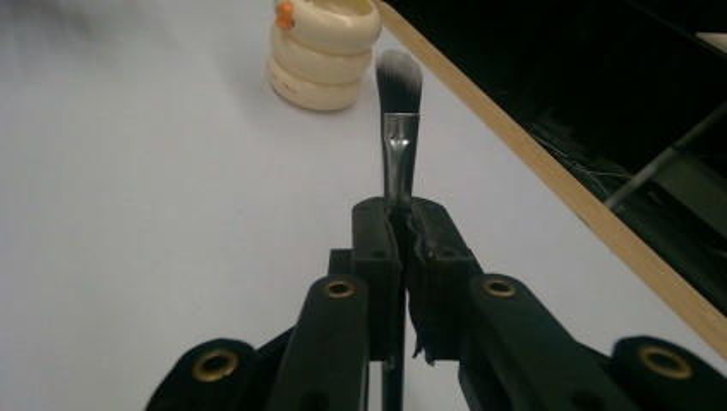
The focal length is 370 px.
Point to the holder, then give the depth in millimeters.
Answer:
(323, 53), 339 millimeters

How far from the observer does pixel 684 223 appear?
1639 mm

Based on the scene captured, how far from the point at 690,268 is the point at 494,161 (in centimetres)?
166.8

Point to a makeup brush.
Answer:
(398, 129)

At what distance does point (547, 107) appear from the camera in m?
1.775

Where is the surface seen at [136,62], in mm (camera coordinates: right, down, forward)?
(-218, -138, 356)

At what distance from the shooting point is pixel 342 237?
291mm

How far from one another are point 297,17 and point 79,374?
0.957 ft

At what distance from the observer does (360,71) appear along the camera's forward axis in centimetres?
36.8

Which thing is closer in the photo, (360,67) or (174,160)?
(174,160)

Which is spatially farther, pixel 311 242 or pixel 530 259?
pixel 530 259

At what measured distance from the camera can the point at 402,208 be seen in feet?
0.334

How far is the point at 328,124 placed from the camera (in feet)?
1.248

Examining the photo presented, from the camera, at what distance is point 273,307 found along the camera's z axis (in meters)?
0.239

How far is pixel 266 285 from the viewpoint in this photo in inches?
9.75

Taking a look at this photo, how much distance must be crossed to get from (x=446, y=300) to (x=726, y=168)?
180.6 cm

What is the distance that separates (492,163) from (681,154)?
1402mm

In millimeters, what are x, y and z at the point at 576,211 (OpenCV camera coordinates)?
(252, 7, 437)

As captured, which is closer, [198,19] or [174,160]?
[174,160]
